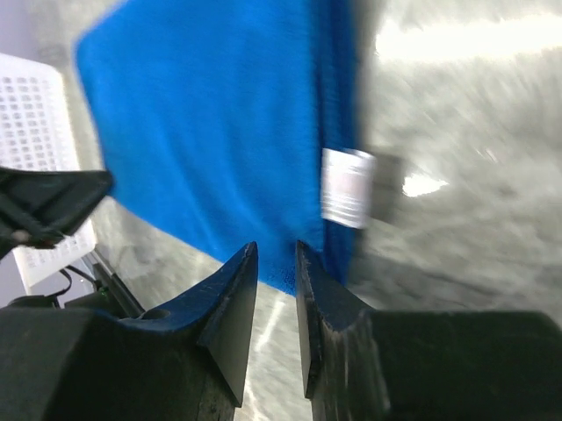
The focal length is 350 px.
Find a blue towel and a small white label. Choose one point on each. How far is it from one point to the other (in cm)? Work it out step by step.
Blue towel: pixel (219, 100), depth: about 17.5 cm
Small white label: pixel (346, 170), depth: about 11.8 cm
Difference in the image plane: about 6.9 cm
Depth difference = 17.5 - 11.8 = 5.7 cm
Straight-line distance = sqrt(difference in the image plane^2 + depth difference^2) = sqrt(6.9^2 + 5.7^2) = 8.9 cm
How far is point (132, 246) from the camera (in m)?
0.400
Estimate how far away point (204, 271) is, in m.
0.258
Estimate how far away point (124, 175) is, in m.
0.318
